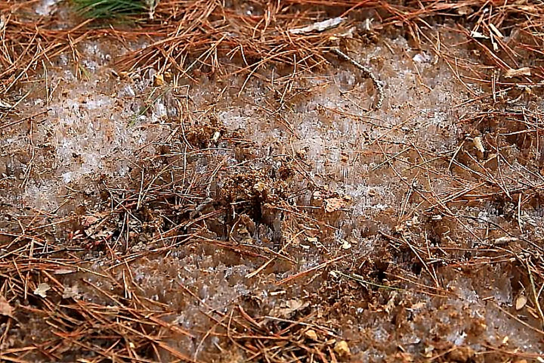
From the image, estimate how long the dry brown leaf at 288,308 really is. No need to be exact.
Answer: 4 cm
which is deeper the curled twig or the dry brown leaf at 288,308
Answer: the curled twig
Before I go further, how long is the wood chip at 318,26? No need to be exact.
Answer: 6 cm
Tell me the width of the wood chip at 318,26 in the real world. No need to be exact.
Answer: 1 cm
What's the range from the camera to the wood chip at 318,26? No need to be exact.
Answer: 107 cm
